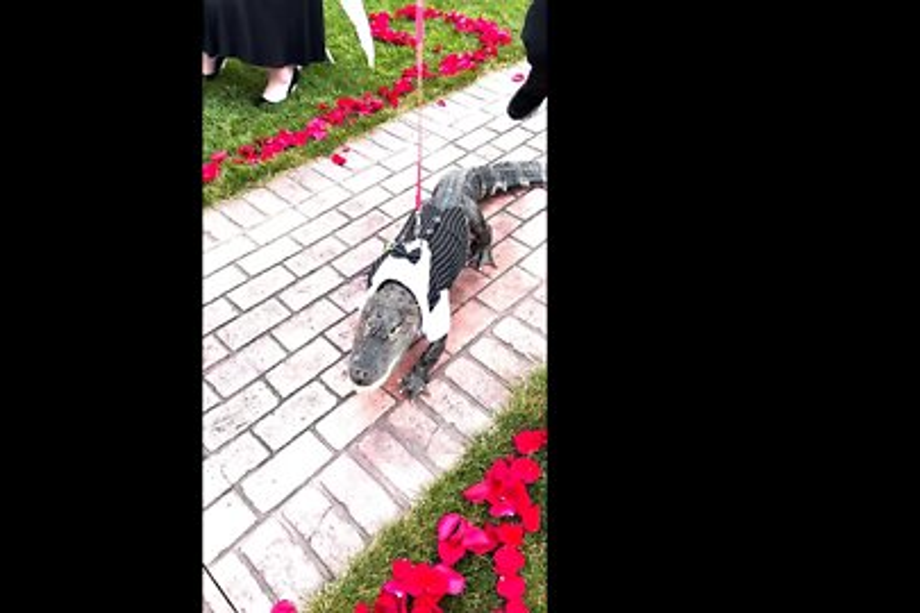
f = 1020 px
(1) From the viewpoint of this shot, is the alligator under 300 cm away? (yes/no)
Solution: Yes
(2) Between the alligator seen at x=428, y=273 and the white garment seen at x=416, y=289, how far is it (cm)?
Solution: 6.5
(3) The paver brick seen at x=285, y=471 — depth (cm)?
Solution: 205.8
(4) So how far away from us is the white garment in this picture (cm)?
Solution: 219.4
